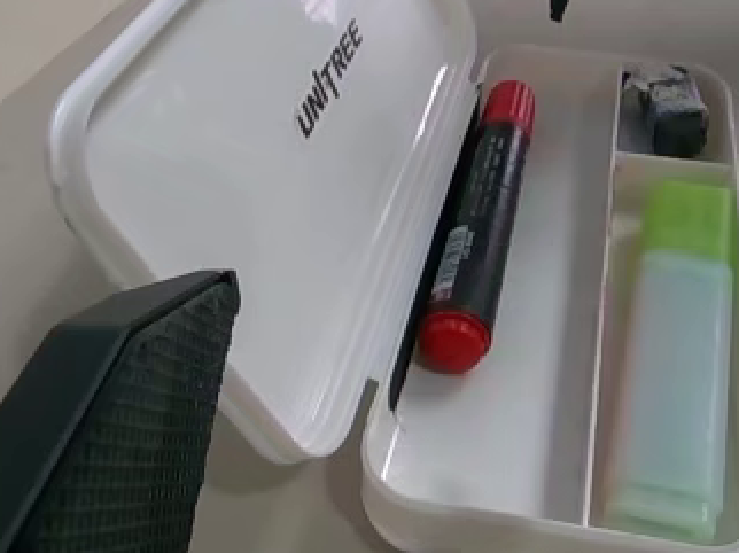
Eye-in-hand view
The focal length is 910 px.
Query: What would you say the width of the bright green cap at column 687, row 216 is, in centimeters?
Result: 2.3
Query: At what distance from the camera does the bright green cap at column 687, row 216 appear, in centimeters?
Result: 24.4
